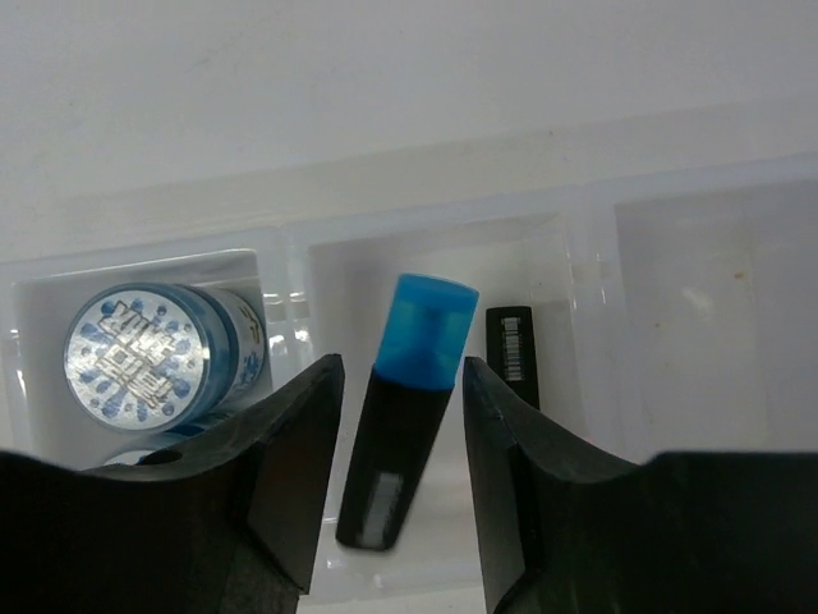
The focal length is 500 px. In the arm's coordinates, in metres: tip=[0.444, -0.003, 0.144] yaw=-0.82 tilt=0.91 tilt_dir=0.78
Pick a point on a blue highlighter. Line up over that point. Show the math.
Blue highlighter: at (430, 322)
Spot straight below the gripper: (420, 347)
Gap right in the picture ~ 0.009 m
Gap up in the picture ~ 0.013 m
Picture right, in the arm's axes = (cos(yaw), sin(yaw)) = (cos(-0.82), sin(-0.82)) = (0.682, -0.731)
Picture up, in the arm's axes = (-sin(yaw), cos(yaw)) = (0.731, 0.682)
Move = gap right * picture right + gap up * picture up = 0.009 * (0.682, -0.731) + 0.013 * (0.731, 0.682) = (0.016, 0.002) m
Target = tip + move = (0.444, -0.003) + (0.016, 0.002) = (0.460, -0.001) m
Length of the move = sqrt(0.016**2 + 0.002**2) = 0.016 m
Lined up before moving (within 0.02 m)? 0.016 < 0.02, so yes
